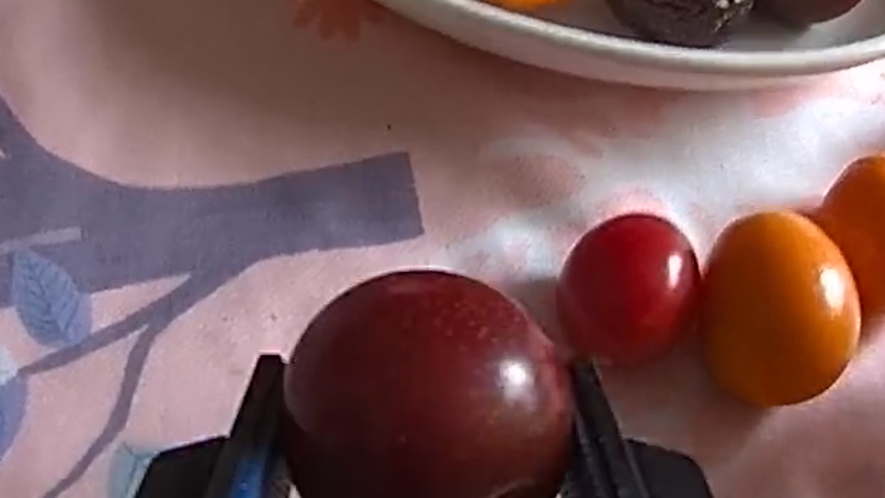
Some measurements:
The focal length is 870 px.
[request] If you faced the camera, which of your ears, right or left, would be farther from the small red fruit located at x=629, y=275? Format: JSON
[reply] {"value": "right"}
[request] If a robot wrongly reported which side of the orange fruit located at x=778, y=282 the small red fruit located at x=629, y=275 is on, what did it report, right or left? Format: JSON
[reply] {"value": "right"}
